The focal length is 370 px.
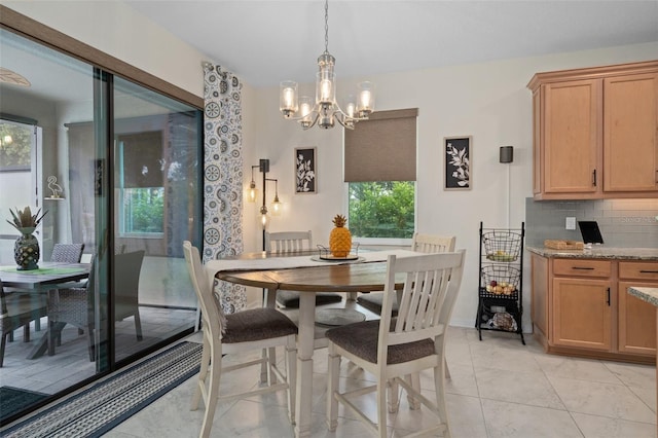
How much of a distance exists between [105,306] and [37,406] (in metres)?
0.69

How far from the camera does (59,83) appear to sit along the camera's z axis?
7.68ft

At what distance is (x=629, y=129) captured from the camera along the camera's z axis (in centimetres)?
305

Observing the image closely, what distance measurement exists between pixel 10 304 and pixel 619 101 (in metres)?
4.56

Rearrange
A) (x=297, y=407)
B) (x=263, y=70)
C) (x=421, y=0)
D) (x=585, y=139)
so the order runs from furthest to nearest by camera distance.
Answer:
1. (x=263, y=70)
2. (x=585, y=139)
3. (x=421, y=0)
4. (x=297, y=407)

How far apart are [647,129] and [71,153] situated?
435 cm

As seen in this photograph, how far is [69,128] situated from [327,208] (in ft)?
8.38

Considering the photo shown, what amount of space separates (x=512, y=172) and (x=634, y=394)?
6.77 ft

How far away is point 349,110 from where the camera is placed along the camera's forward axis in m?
2.59

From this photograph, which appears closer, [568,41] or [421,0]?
[421,0]

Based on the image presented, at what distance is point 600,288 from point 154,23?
4154 millimetres

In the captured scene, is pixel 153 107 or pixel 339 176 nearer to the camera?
pixel 153 107

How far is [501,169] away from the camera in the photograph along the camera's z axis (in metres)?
3.72

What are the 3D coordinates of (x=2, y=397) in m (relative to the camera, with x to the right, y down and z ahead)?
(-1.83, 1.00, 2.07)

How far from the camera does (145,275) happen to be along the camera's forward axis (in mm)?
3102

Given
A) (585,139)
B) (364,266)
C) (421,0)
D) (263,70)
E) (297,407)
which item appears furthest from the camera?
(263,70)

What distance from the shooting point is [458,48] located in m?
3.45

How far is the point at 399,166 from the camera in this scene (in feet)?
13.2

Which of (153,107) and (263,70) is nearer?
(153,107)

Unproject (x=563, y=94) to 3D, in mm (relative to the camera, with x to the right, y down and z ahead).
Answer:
(2034, -1082, 3191)

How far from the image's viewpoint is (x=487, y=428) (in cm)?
203

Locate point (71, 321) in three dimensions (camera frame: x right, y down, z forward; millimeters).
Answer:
(-1717, 682, 2457)

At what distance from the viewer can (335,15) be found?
2863 mm
